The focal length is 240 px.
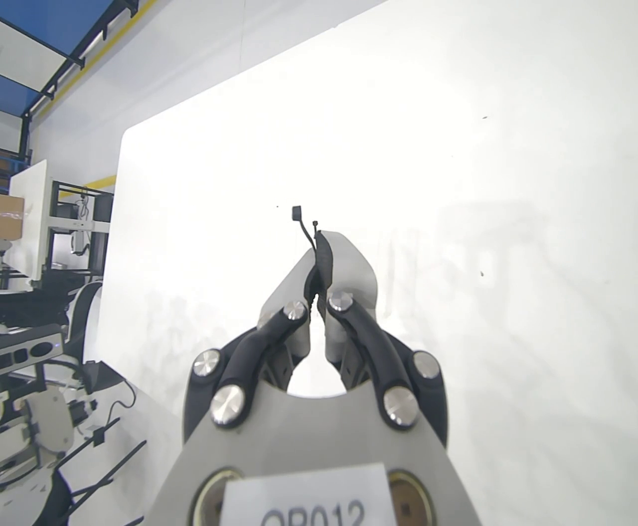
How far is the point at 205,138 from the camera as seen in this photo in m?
0.40

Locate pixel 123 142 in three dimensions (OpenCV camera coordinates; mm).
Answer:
(-513, -278, 565)

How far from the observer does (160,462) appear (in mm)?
1632

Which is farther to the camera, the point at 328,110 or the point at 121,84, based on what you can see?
the point at 121,84

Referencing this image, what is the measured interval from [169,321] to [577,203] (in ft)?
1.85

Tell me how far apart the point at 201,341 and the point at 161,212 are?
277 mm

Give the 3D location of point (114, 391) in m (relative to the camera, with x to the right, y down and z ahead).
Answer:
(-1.824, 1.226, 1.916)

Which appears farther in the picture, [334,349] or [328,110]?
[328,110]

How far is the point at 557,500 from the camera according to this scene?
0.15 m

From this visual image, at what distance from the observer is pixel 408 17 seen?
0.786 ft

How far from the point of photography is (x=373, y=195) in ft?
0.81

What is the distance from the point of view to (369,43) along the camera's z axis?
0.851ft

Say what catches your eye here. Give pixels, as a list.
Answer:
- thin black zip tie [298, 218]

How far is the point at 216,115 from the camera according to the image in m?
0.39

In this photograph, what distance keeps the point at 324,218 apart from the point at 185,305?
310 mm

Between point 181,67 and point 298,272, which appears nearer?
point 298,272

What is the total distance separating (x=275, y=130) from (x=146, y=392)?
54.5cm

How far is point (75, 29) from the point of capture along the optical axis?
2149 mm
